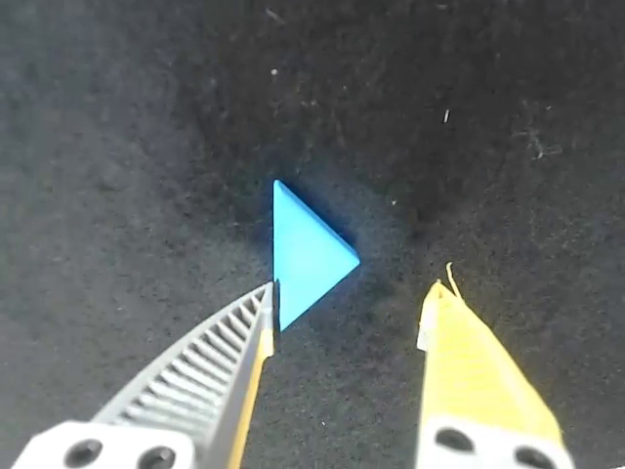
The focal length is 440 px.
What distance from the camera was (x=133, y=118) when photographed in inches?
4.72

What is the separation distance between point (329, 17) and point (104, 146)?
6.9 centimetres

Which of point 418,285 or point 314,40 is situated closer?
point 314,40

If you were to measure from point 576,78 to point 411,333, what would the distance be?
9.6cm

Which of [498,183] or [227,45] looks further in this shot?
[498,183]

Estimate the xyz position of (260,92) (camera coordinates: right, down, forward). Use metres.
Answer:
(-0.011, -0.037, 0.121)

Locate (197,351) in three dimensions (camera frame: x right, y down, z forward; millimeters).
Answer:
(-23, 26, 97)

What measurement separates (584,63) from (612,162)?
34 millimetres

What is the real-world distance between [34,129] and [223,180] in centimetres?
5.1

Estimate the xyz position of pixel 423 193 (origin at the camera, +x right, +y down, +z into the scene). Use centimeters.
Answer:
(3.8, -1.1, 13.9)

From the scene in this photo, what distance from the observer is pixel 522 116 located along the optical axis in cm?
13.0

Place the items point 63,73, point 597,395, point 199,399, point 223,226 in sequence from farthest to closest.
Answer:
point 597,395, point 223,226, point 63,73, point 199,399

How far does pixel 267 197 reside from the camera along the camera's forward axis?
0.443 feet

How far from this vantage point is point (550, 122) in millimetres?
131

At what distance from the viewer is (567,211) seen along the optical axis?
14.5 cm

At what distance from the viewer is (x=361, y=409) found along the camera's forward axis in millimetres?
179

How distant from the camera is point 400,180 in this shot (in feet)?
0.446

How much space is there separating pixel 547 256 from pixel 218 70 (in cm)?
12.2

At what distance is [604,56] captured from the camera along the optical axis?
122 millimetres

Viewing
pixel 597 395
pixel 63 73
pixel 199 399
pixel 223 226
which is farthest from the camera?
pixel 597 395

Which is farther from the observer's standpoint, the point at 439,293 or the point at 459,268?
the point at 459,268

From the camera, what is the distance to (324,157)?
13.0 centimetres

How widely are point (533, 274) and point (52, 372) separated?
0.565 ft
